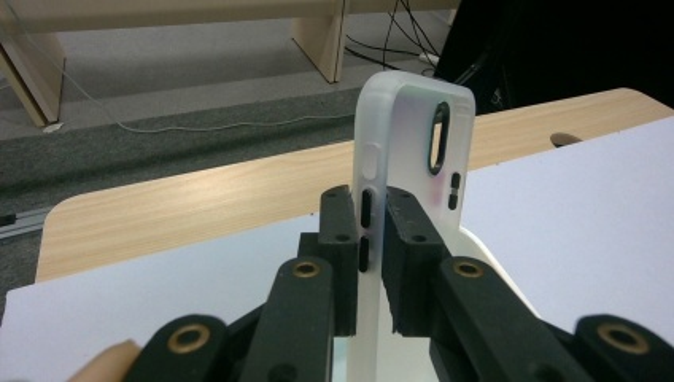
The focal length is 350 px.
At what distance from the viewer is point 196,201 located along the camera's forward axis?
306 millimetres

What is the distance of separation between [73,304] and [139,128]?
1342 millimetres

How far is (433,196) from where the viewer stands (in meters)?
0.157

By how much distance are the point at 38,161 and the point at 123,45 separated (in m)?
0.891

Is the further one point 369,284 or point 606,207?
point 606,207

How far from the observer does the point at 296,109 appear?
61.13 inches

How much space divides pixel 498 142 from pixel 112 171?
125.6 centimetres

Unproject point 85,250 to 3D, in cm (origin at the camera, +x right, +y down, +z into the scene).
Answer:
(-19.3, 4.5, 26.2)

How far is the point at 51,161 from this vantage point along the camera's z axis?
119.8 cm

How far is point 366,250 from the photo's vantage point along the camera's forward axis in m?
0.103

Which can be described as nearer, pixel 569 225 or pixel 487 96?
pixel 569 225

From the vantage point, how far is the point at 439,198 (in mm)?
159

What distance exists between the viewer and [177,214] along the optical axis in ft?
0.968

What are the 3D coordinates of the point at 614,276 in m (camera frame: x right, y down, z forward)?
(0.218, 0.067, 0.269)

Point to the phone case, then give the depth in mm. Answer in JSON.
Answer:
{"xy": [412, 136], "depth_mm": 139}

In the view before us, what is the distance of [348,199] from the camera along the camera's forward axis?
0.347ft

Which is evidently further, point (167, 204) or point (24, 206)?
point (24, 206)

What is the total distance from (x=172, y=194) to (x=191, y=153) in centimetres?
107.8
